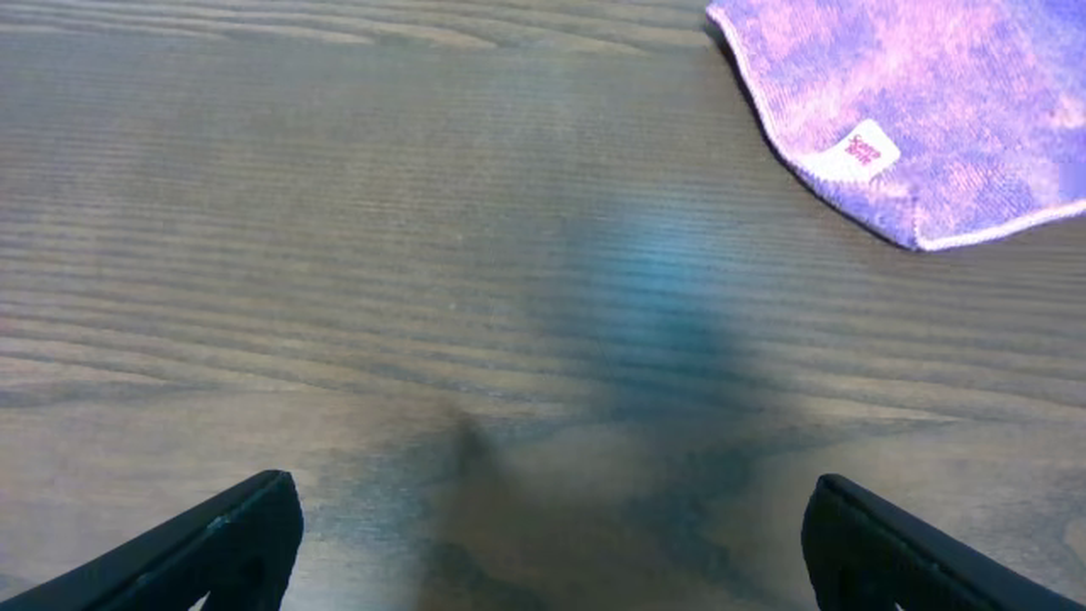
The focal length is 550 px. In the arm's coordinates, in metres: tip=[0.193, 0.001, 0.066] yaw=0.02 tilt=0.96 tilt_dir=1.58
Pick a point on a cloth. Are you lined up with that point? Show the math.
Cloth: pixel (918, 94)
Where the gripper would land, going straight down: (541, 546)
Offset right in the picture ≈ 0.167 m
Offset up in the picture ≈ 0.185 m
Picture right, in the arm's axes = (cos(yaw), sin(yaw)) = (cos(0.02), sin(0.02)) = (1.000, 0.020)
Picture up, in the arm's axes = (-sin(yaw), cos(yaw)) = (-0.020, 1.000)
Move = offset right · picture right + offset up · picture up = 0.167 · (1.000, 0.020) + 0.185 · (-0.020, 1.000) = (0.163, 0.188) m
Target = tip + move = (0.193, 0.001) + (0.163, 0.188) = (0.356, 0.189) m
Distance to move = √(0.163² + 0.188²) = 0.249 m
Lined up (within 0.02 m)? 0.249 ≥ 0.02, so no
